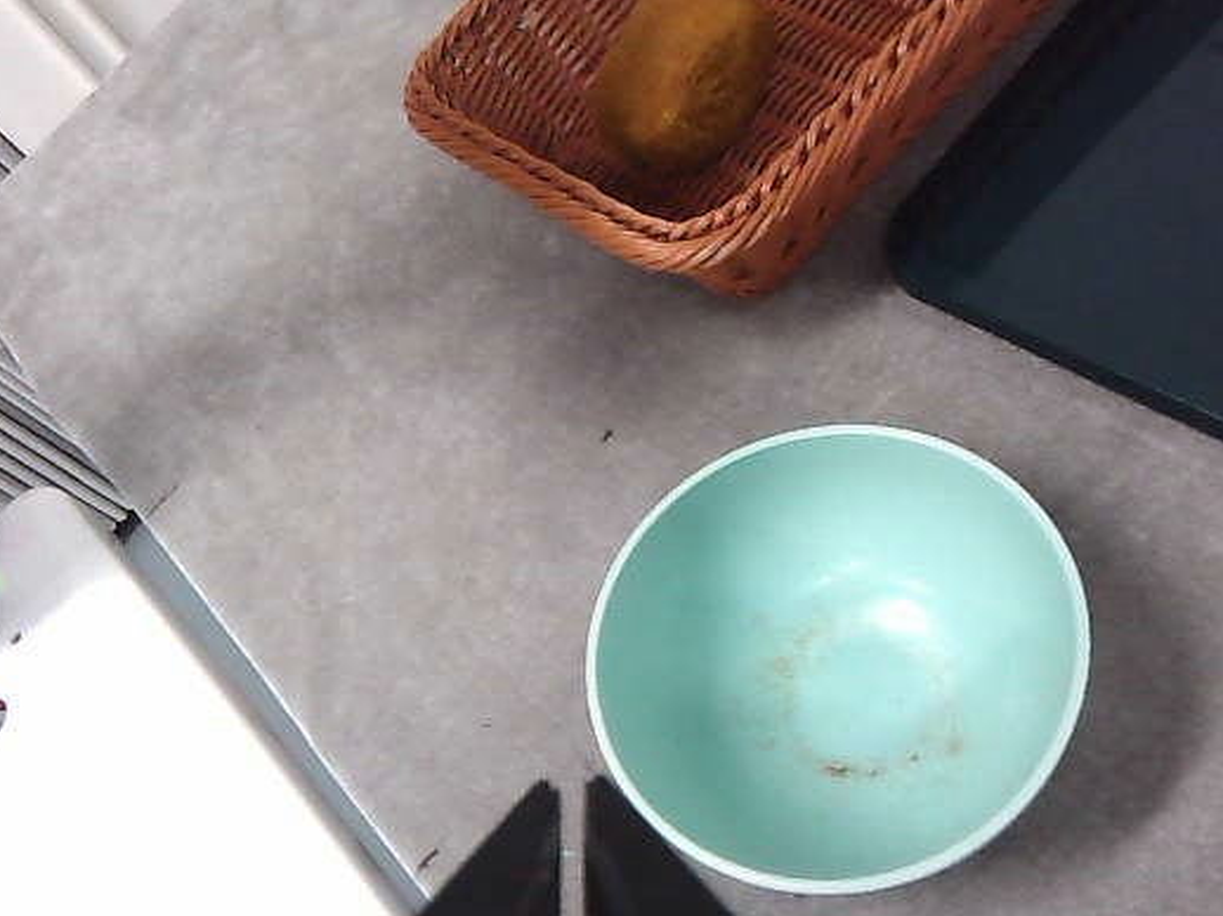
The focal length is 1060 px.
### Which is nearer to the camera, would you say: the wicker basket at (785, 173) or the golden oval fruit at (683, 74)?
The wicker basket is closest.

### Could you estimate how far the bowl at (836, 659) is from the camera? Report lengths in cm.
30.9 cm, roughly.

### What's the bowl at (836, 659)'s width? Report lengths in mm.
About 117 mm.

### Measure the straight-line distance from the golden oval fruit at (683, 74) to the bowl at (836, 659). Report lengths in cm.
It's about 20.9 cm.

